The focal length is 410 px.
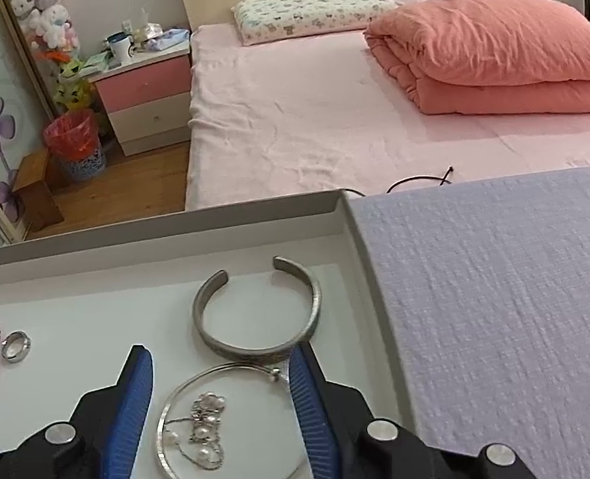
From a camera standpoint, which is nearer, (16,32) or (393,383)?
(393,383)

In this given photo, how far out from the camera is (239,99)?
1114 mm

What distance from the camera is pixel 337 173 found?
2.672 feet

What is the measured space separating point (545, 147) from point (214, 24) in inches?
59.59

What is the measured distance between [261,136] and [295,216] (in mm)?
752

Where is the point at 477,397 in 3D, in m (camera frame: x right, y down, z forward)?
(0.089, 0.072, 0.169)

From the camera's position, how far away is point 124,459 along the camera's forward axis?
7.5 centimetres

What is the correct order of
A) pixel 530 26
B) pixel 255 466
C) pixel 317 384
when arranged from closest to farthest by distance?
pixel 317 384 < pixel 255 466 < pixel 530 26

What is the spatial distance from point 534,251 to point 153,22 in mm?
2005

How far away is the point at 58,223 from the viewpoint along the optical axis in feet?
4.99

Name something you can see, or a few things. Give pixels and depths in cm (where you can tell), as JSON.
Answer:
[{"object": "pearl chain", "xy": [206, 428]}, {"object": "purple cloth", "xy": [553, 351], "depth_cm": 17.9}, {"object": "white tray", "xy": [143, 235], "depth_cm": 23.8}, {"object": "silver cuff", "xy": [198, 319], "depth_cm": 20.4}, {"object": "silver ring", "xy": [16, 347]}]

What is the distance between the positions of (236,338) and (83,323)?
9.8 cm

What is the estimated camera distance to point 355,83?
1.12 metres

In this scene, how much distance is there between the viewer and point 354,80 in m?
1.14

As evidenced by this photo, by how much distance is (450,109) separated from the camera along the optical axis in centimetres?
93.9

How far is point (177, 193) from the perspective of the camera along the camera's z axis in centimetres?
154.5

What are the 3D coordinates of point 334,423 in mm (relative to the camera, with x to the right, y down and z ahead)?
(10, 40, 83)

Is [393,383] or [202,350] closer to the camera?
[393,383]
